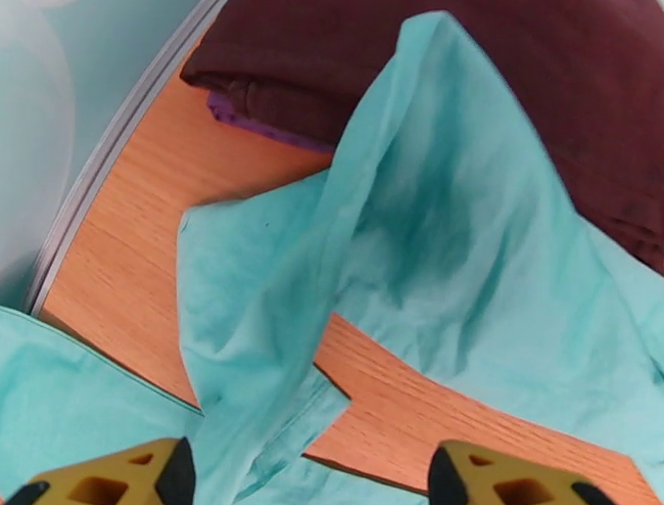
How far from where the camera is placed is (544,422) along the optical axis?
23.0 centimetres

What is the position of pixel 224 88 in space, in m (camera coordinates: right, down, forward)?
(-0.066, -0.102, 0.248)

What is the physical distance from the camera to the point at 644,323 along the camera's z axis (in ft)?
0.741

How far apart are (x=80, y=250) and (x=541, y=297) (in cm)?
29.7

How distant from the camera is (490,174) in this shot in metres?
0.197

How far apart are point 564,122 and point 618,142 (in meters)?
0.036

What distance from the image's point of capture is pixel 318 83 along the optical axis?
21.7cm

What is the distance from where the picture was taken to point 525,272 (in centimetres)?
20.6

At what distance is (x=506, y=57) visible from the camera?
21.3 centimetres

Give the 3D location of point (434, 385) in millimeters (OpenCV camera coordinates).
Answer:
(61, 78, 240)

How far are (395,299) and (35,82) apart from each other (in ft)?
0.967

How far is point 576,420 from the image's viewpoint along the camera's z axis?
0.748 ft

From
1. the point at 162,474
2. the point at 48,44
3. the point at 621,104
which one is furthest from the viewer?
the point at 48,44

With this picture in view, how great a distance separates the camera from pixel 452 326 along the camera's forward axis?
9.12 inches

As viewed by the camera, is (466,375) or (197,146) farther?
(197,146)

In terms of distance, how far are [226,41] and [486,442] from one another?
0.298 meters
